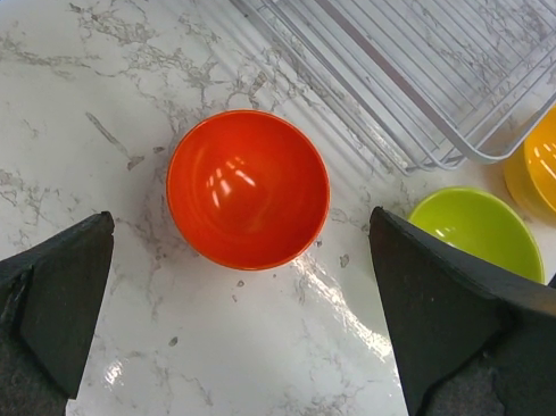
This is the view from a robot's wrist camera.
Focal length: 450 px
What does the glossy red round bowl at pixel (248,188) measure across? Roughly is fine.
about 11 cm
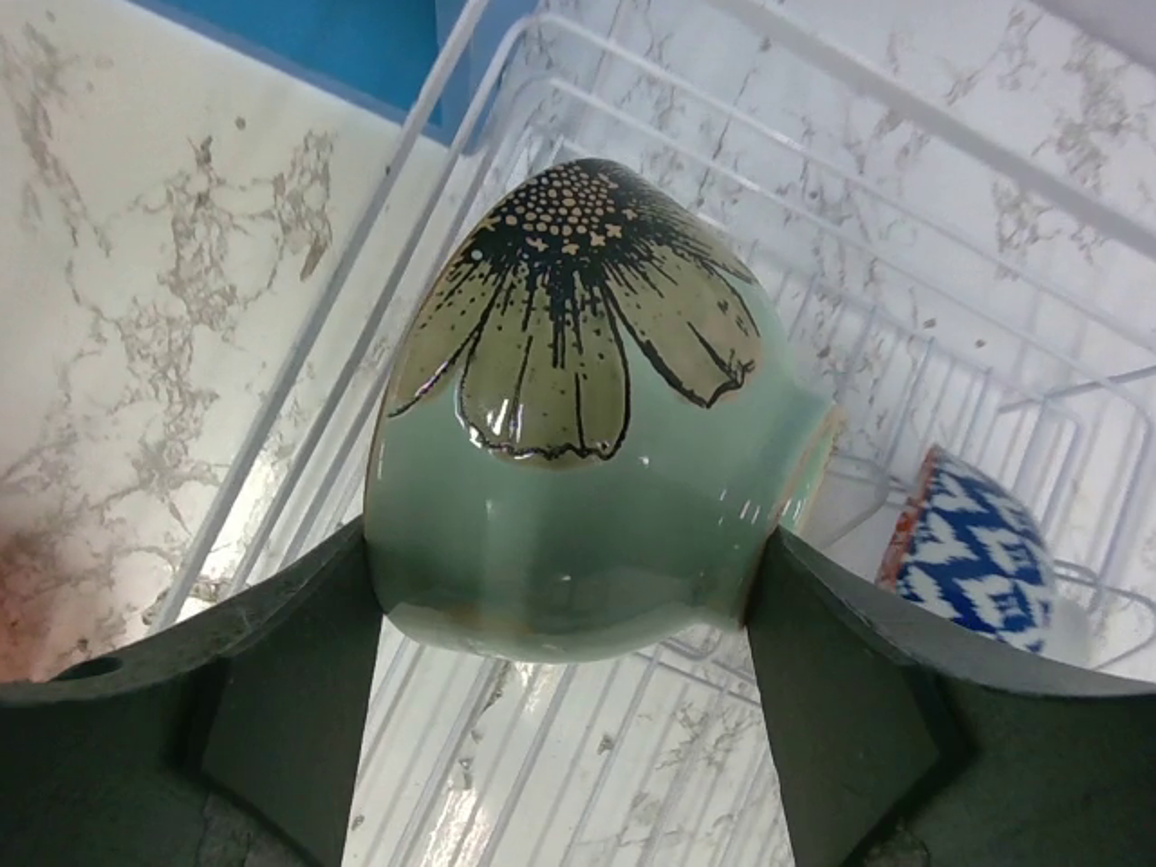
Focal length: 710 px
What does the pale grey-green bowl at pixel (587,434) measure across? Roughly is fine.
about 7 cm
